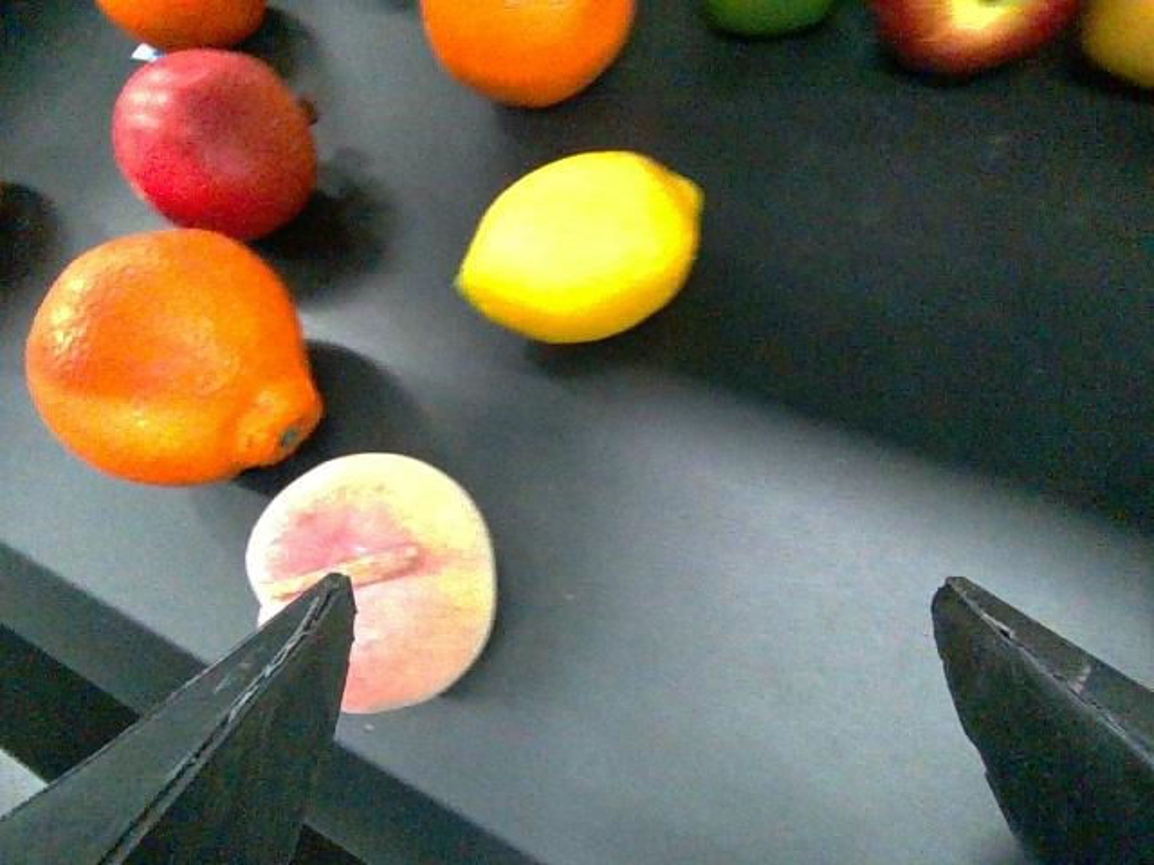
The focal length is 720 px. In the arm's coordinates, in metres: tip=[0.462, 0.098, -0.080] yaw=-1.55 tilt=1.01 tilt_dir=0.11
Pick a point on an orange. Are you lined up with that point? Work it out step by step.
Orange: pixel (166, 359)
Where the gripper would land if lowered vertically: (659, 719)
Offset right in the picture ~ -0.150 m
Offset up in the picture ~ 0.099 m
Picture right, in the arm's axes = (cos(yaw), sin(yaw)) = (cos(-1.55), sin(-1.55)) = (0.021, -1.000)
Picture up, in the arm's axes = (-sin(yaw), cos(yaw)) = (1.000, 0.021)
Move = offset right * picture right + offset up * picture up = -0.150 * (0.021, -1.000) + 0.099 * (1.000, 0.021) = (0.096, 0.152) m
New position = tip + move = (0.462, 0.098) + (0.096, 0.152) = (0.558, 0.250) m
Distance to move = sqrt(0.096**2 + 0.152**2) = 0.180 m
Lined up (within 0.02 m)? 0.180 >= 0.02, so no
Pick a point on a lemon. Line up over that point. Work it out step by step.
Lemon: pixel (583, 247)
Where the gripper would land if lowered vertically: (659, 719)
Offset right in the picture ~ -0.018 m
Offset up in the picture ~ 0.136 m
Picture right, in the arm's axes = (cos(yaw), sin(yaw)) = (cos(-1.55), sin(-1.55)) = (0.021, -1.000)
Picture up, in the arm's axes = (-sin(yaw), cos(yaw)) = (1.000, 0.021)
Move = offset right * picture right + offset up * picture up = -0.018 * (0.021, -1.000) + 0.136 * (1.000, 0.021) = (0.136, 0.021) m
New position = tip + move = (0.462, 0.098) + (0.136, 0.021) = (0.598, 0.119) m
Distance to move = sqrt(0.136**2 + 0.021**2) = 0.138 m
Lined up to begin with (within 0.02 m)? 0.138 >= 0.02, so no
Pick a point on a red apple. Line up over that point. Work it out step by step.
Red apple: pixel (951, 36)
Where the gripper would land if lowered vertically: (659, 719)
Offset right in the picture ~ 0.122 m
Offset up in the picture ~ 0.241 m
Picture right, in the arm's axes = (cos(yaw), sin(yaw)) = (cos(-1.55), sin(-1.55)) = (0.021, -1.000)
Picture up, in the arm's axes = (-sin(yaw), cos(yaw)) = (1.000, 0.021)
Move = offset right * picture right + offset up * picture up = 0.122 * (0.021, -1.000) + 0.241 * (1.000, 0.021) = (0.244, -0.117) m
New position = tip + move = (0.462, 0.098) + (0.244, -0.117) = (0.706, -0.019) m
Distance to move = sqrt(0.244**2 + (-0.117)**2) = 0.271 m
Lined up to begin with (within 0.02 m)? 0.271 >= 0.02, so no
